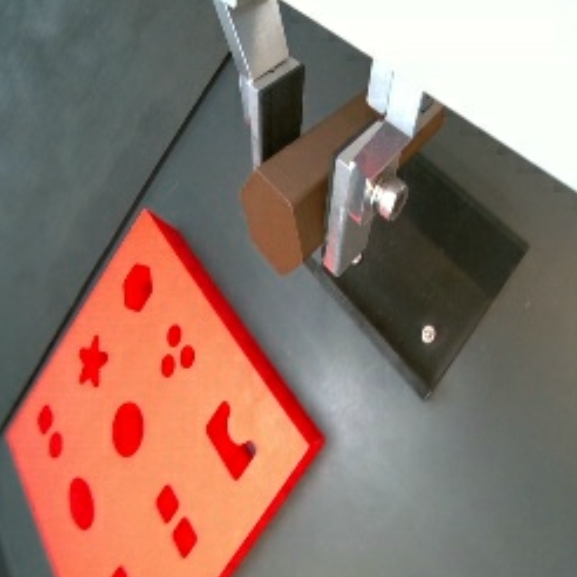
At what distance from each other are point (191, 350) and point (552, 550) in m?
0.285

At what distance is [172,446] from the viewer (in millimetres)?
301

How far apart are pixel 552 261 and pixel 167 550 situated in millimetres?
338

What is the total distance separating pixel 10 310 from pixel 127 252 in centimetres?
17.6

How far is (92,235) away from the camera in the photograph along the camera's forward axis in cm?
41.2

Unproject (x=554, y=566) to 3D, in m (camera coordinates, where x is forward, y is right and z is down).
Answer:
(0.243, 0.176, 0.138)

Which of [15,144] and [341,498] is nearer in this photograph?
[341,498]

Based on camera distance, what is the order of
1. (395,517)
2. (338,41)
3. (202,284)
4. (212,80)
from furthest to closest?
(212,80) → (338,41) → (202,284) → (395,517)

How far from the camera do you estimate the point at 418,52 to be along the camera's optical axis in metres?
0.073

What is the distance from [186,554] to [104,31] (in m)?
0.374

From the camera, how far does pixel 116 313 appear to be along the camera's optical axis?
0.343 metres

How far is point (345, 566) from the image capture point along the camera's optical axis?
11.31 inches

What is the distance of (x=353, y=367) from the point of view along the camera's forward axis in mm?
310

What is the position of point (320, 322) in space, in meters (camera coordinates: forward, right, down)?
(0.326, 0.028, 0.023)

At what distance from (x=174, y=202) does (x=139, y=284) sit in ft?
0.274

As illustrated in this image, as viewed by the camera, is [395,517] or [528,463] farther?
[395,517]

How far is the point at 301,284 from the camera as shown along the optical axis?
337 millimetres

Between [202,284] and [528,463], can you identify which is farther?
[202,284]

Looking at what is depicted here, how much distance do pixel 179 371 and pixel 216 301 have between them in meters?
0.056

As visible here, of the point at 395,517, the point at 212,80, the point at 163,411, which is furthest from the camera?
the point at 212,80

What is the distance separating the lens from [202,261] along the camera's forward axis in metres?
0.379

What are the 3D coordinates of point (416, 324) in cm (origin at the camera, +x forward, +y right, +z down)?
(29.1, 10.1, 2.2)

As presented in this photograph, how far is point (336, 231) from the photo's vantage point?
4.89 inches
